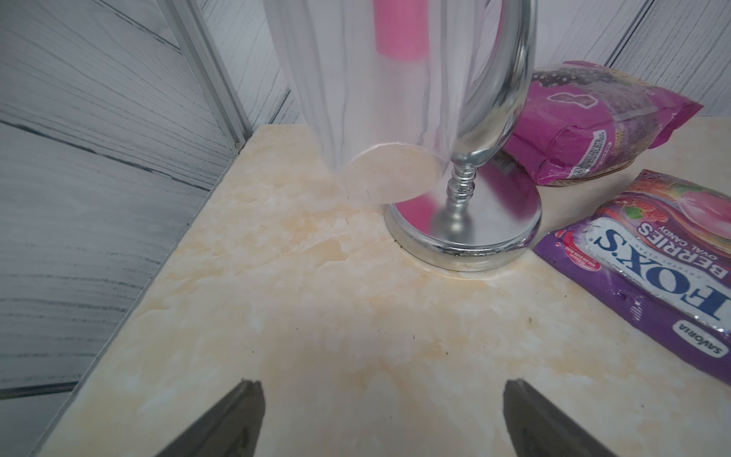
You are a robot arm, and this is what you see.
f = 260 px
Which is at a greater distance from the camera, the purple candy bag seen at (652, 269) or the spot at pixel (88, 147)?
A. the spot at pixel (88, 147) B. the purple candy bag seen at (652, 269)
A. the spot at pixel (88, 147)
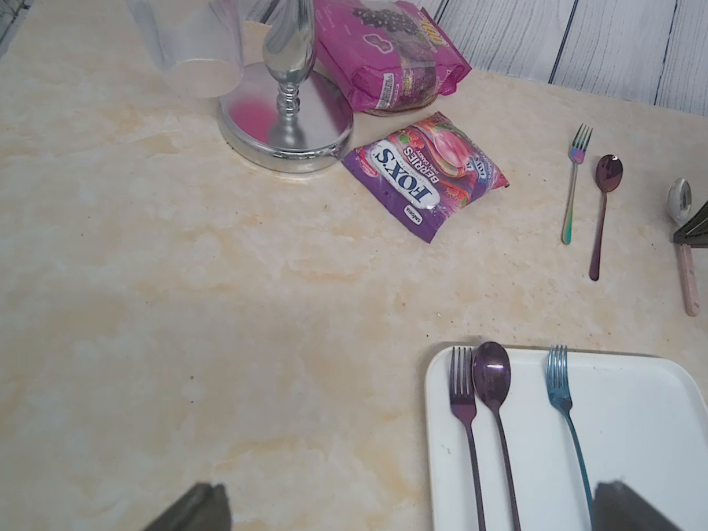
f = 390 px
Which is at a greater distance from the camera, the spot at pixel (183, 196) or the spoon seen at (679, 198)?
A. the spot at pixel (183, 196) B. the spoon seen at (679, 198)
B. the spoon seen at (679, 198)
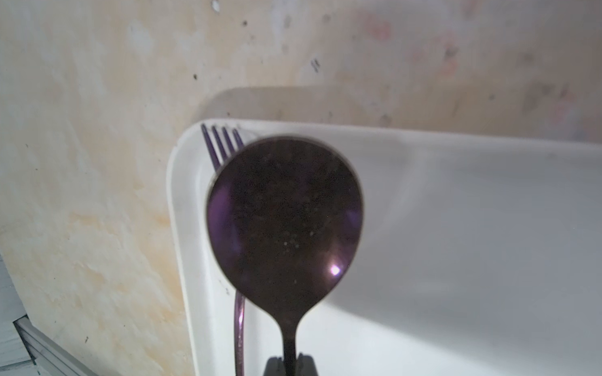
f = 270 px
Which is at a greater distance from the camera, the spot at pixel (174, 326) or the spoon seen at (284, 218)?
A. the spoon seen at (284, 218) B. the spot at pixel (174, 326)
B. the spot at pixel (174, 326)
